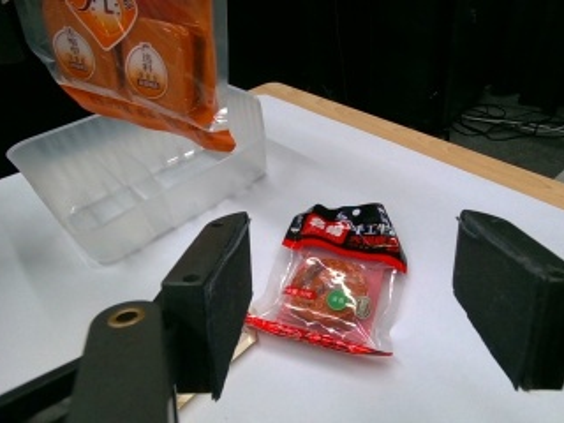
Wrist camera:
Does a 0.06m opening suffice to grasp the packet seen at <325, 305> across its width? Answer in JSON. -> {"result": false}
depth of the packet seen at <325, 305>
Report lengths in m. Answer in JSON. -> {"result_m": 0.290}
